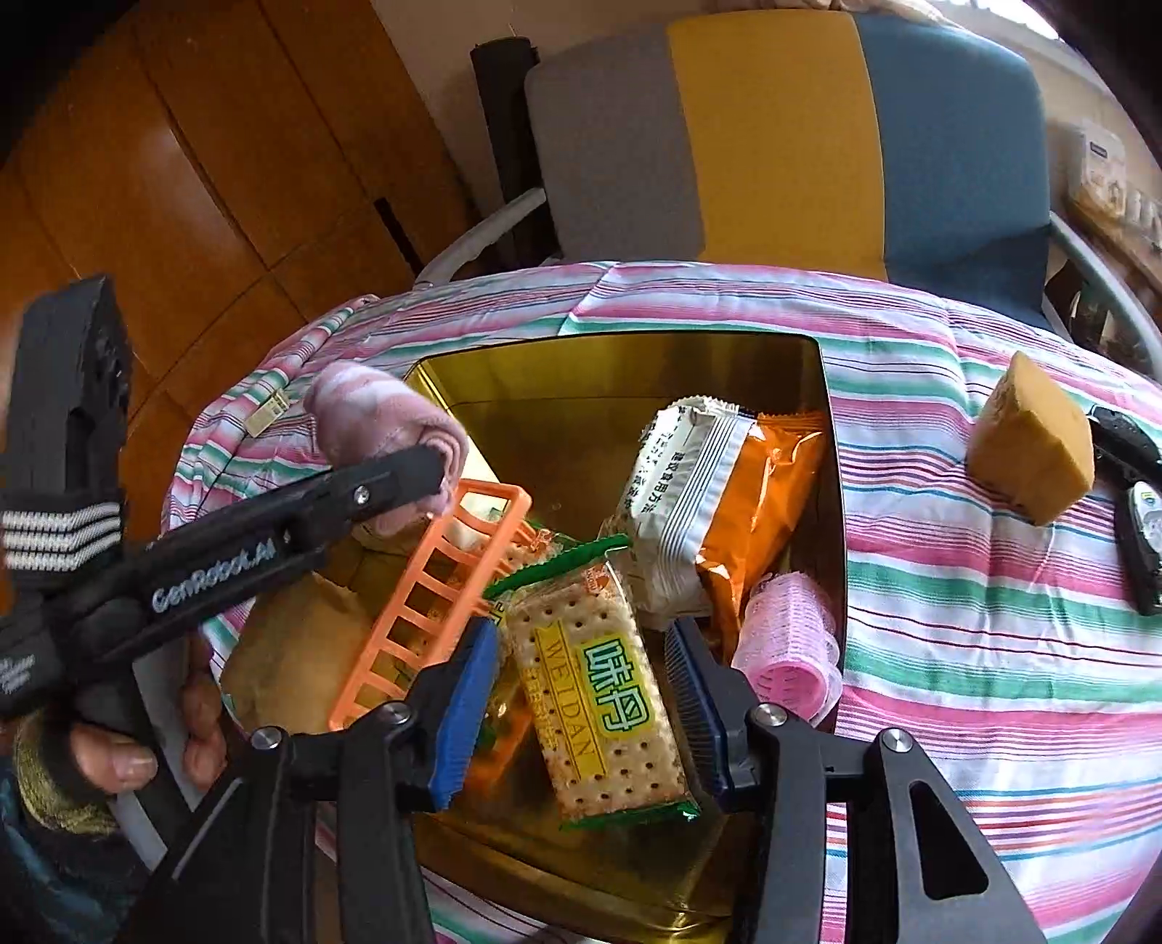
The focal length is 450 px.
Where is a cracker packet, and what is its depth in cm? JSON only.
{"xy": [720, 483], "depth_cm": 15.0}
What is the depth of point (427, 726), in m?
0.073
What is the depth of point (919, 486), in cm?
18.1
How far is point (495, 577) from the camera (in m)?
0.175
